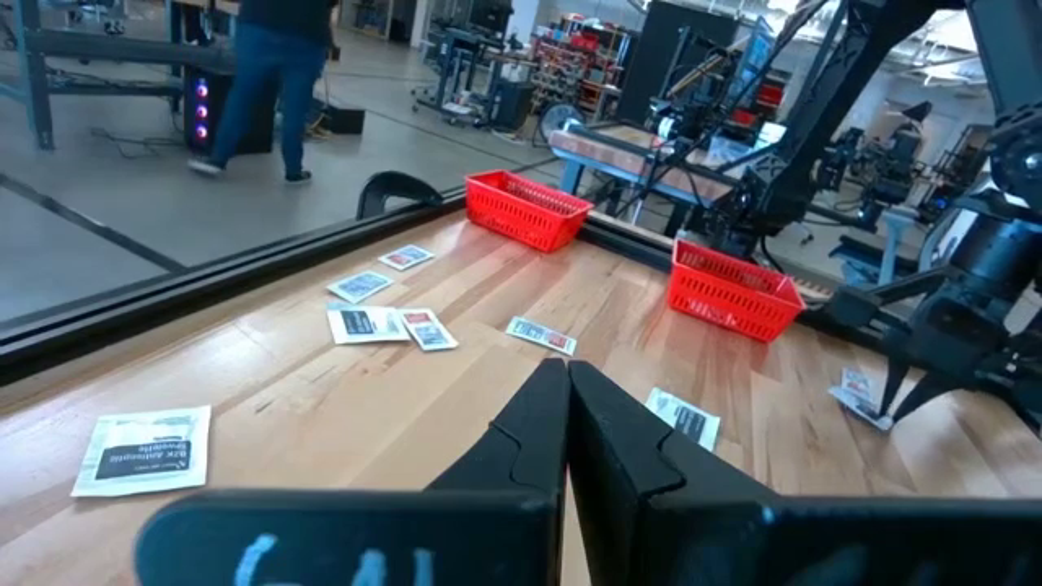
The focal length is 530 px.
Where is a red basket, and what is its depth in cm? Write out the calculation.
Position in the image: (725, 290)
Edges: (672, 273), (795, 315)
Size in pixels = √((795 − 672)² + (315 − 273)²) = 130 px
Real size ≈ 13.8 cm
Depth = focal length × real size / size in pixels = 530 × 13.8 / 130 = 56.3 cm
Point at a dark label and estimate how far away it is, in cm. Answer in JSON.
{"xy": [165, 456], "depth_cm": 25.9}
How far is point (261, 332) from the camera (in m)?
0.370
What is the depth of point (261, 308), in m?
0.396
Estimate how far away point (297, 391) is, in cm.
32.7
